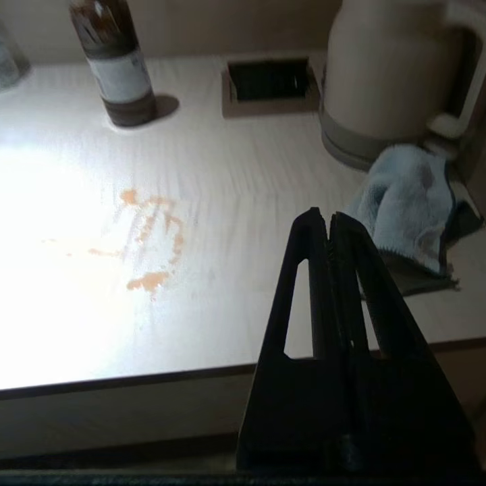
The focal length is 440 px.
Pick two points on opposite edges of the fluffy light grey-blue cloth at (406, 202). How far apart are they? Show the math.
Actual size ≈ 11.7 cm
Edges: (376, 159), (445, 258)
Size in pixels = √((445 − 376)² + (258 − 159)²) = 121 px
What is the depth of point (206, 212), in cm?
46.6
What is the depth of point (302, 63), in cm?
60.9
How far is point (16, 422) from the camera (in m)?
0.378
